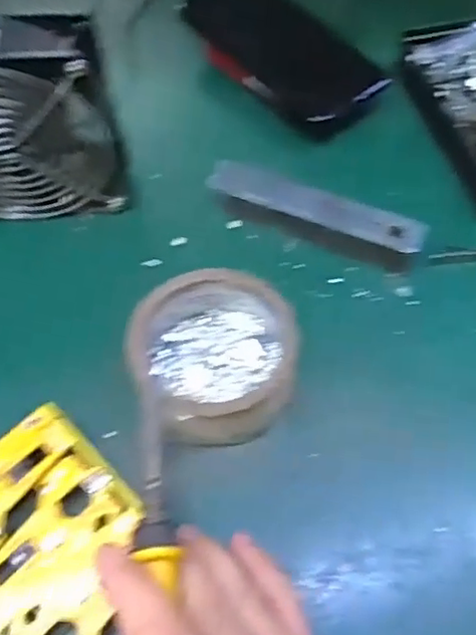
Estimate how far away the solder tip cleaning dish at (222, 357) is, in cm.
33.3
